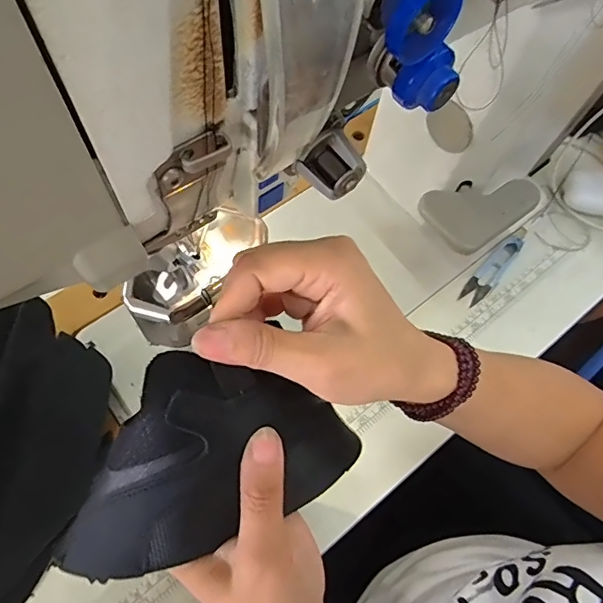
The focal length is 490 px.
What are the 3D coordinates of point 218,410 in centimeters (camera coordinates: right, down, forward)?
(-3.5, 4.6, 20.7)

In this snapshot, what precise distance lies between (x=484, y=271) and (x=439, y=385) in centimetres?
32.3

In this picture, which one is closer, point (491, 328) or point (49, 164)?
point (49, 164)

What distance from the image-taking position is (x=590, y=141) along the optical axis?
58.8 cm

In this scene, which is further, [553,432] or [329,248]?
[553,432]

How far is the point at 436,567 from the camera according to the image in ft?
1.414

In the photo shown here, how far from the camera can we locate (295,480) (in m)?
0.250

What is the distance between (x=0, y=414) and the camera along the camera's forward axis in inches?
15.53

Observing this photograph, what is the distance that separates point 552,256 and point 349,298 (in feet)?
1.365

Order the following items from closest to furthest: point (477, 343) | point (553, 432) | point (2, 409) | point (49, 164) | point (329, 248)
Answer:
1. point (49, 164)
2. point (329, 248)
3. point (553, 432)
4. point (2, 409)
5. point (477, 343)

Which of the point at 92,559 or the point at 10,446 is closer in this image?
the point at 92,559

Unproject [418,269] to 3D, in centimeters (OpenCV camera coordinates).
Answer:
(12.3, -3.4, 51.2)

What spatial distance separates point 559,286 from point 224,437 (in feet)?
1.451

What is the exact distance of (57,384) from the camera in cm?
41.9

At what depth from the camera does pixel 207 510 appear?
0.702 feet

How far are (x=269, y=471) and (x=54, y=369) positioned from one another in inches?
11.31

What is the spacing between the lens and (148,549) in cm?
20.9

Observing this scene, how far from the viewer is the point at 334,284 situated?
0.651 ft

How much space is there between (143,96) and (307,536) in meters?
0.215

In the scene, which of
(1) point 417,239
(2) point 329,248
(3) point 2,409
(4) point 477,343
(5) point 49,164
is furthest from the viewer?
(1) point 417,239

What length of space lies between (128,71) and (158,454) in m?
0.146

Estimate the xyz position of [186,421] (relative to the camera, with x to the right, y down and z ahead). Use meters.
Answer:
(-0.048, 0.050, 0.203)

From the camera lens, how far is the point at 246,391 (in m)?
0.211
